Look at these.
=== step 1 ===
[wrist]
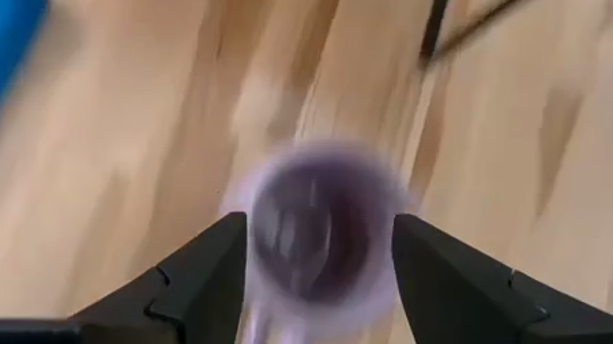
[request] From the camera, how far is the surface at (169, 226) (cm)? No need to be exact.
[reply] Estimated at 27 cm.
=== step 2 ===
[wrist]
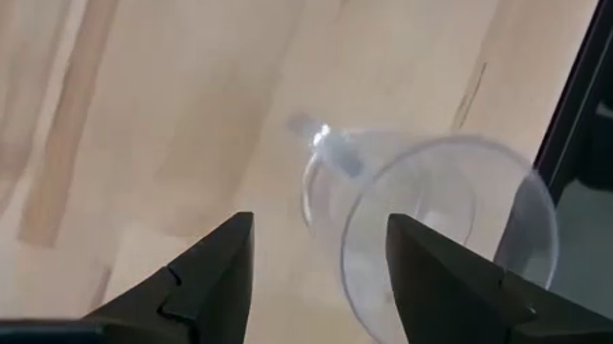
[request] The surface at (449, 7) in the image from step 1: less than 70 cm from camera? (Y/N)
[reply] Y.
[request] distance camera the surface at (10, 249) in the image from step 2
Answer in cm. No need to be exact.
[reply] It's about 19 cm away.
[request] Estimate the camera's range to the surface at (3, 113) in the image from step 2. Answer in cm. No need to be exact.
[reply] Its depth is about 18 cm.
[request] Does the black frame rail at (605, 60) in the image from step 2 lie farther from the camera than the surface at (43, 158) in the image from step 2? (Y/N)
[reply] Y.
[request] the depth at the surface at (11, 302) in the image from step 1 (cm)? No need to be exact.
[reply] I'd estimate 24 cm.
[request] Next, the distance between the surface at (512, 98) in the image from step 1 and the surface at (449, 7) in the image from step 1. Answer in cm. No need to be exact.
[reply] Best guess: 9 cm.
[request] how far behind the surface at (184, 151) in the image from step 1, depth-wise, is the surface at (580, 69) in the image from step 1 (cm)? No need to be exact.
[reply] By about 9 cm.
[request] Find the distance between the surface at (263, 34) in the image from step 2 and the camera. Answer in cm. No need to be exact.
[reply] 20 cm.
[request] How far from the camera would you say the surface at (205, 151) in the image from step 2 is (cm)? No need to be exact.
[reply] Looks like 20 cm.
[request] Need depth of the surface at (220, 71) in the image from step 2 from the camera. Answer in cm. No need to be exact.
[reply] 19 cm or so.
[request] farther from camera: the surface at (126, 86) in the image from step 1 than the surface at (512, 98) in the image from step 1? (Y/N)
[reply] N.
